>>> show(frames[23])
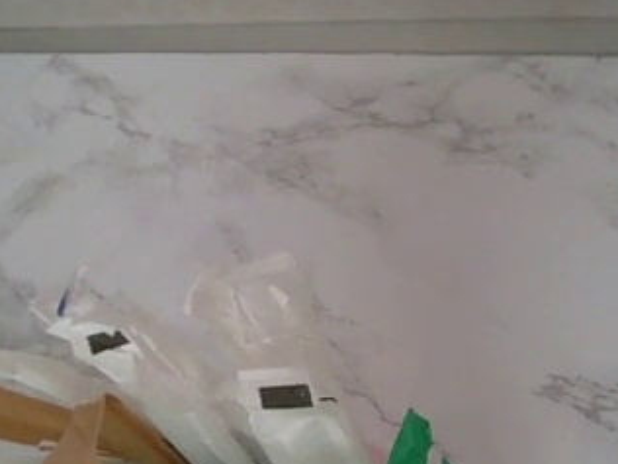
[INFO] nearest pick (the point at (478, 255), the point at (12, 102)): the point at (478, 255)
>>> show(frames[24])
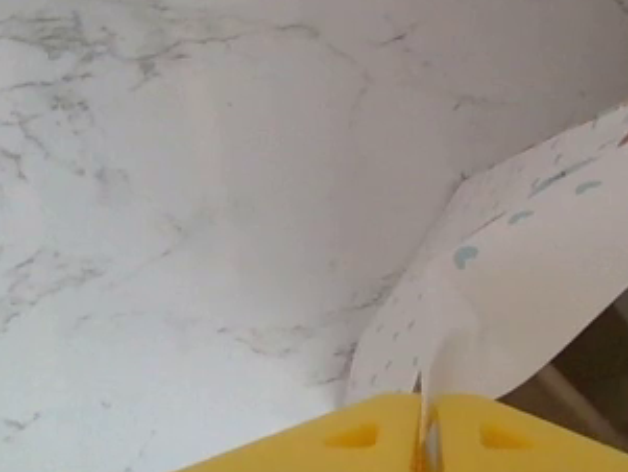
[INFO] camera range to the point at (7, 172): 0.34m
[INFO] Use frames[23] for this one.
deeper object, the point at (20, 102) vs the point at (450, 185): the point at (20, 102)
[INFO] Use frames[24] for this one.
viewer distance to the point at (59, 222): 0.34m
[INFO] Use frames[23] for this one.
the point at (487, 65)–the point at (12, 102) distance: 0.34m
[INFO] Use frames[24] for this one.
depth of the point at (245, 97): 0.34m
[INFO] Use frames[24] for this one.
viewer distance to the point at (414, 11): 0.35m
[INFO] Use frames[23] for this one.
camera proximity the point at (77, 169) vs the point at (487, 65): the point at (487, 65)
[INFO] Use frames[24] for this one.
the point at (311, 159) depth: 0.34m
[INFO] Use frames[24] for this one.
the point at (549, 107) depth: 0.35m
